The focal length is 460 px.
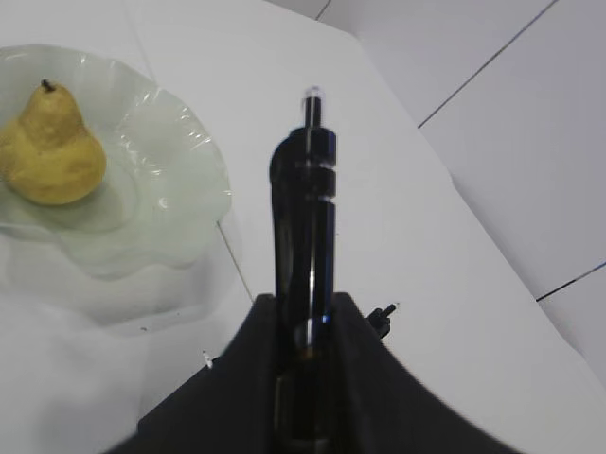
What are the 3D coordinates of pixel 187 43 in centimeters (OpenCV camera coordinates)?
(-16.1, -22.7, 63.9)

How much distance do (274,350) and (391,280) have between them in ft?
1.693

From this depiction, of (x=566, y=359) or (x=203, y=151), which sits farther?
(x=566, y=359)

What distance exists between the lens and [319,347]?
10.7 centimetres

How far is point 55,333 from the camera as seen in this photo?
12.47 inches

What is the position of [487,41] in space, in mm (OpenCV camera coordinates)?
(344, -318, 887)

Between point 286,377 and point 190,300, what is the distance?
30.8cm

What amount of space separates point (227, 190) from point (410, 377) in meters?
0.361

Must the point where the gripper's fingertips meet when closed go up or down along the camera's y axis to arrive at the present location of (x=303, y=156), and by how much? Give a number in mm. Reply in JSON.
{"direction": "up", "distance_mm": 39}

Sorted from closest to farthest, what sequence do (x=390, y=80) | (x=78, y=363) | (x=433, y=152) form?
(x=78, y=363), (x=433, y=152), (x=390, y=80)

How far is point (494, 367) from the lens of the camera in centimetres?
60.9

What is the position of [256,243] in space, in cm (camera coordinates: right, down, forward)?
(-5.2, 3.6, 48.6)

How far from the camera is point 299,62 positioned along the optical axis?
0.821m

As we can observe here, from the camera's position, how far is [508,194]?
2.849 feet

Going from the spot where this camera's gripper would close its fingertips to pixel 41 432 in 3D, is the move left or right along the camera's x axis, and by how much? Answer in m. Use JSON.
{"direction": "left", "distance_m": 0.156}

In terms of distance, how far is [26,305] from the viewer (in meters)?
0.316

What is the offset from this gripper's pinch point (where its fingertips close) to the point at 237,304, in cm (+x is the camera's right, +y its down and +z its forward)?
(-6.1, 6.1, 30.2)

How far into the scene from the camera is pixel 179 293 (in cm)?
39.4

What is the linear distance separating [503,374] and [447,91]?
569 millimetres

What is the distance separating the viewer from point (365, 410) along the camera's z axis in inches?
2.70

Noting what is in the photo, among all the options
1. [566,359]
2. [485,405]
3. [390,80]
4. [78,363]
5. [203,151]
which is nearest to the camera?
[78,363]

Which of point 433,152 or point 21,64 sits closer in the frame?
point 21,64

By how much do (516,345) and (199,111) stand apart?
54.8 cm

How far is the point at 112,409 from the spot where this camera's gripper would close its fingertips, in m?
0.250

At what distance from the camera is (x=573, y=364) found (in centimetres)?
74.4

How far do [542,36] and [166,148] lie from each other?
2.302 ft

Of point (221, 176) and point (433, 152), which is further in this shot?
point (433, 152)
